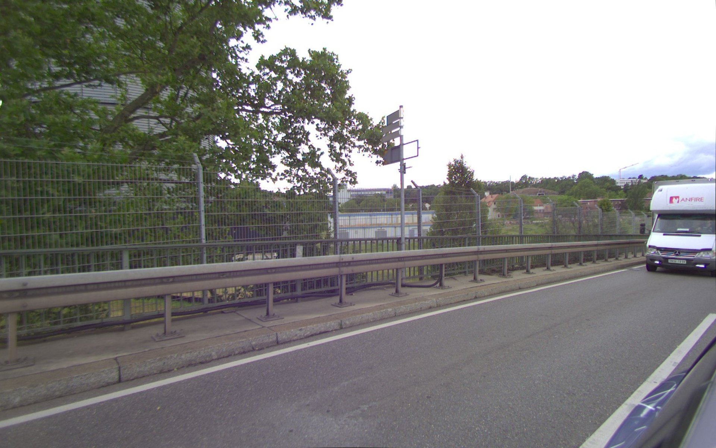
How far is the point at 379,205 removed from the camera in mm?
7741

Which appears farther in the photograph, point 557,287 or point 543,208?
point 543,208

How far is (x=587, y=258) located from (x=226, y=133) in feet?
45.5

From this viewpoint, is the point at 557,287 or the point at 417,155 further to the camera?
the point at 557,287

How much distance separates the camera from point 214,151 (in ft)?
23.7

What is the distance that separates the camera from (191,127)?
7406 millimetres

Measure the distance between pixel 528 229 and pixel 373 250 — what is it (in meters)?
7.04

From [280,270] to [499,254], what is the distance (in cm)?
591

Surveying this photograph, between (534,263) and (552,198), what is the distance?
3.00m

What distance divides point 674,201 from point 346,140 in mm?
11682

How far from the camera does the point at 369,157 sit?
11.2 m

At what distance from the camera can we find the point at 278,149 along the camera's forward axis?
11.2 meters

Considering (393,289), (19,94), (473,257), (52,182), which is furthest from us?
(393,289)

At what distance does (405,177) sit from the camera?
7833mm

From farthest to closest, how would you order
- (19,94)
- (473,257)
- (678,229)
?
1. (678,229)
2. (473,257)
3. (19,94)

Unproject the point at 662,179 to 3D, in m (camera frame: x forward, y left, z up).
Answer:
(13.91, -11.63, 1.45)

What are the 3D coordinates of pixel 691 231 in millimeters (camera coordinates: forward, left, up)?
(12046, -10998, -377)

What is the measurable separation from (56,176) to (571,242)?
1297 centimetres

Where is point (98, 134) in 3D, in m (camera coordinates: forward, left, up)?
(6.49, 4.46, 1.43)

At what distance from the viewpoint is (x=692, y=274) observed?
1168 cm

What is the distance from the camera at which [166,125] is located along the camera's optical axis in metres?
8.28

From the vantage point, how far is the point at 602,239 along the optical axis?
1361cm

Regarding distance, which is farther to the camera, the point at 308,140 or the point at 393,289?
the point at 393,289
